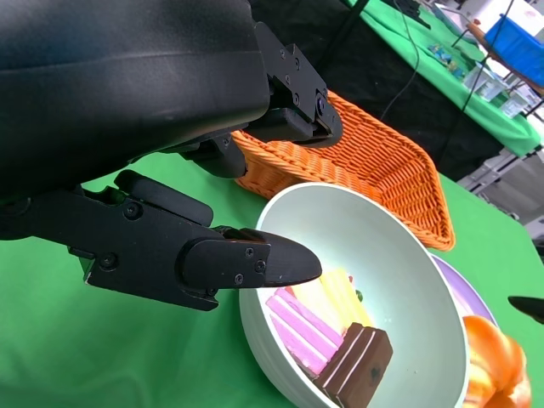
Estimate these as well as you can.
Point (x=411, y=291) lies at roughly 33cm from the camera.
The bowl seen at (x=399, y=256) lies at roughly 34cm from the camera.
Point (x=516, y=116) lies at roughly 96cm from the camera.
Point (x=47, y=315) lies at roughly 23cm from the camera.
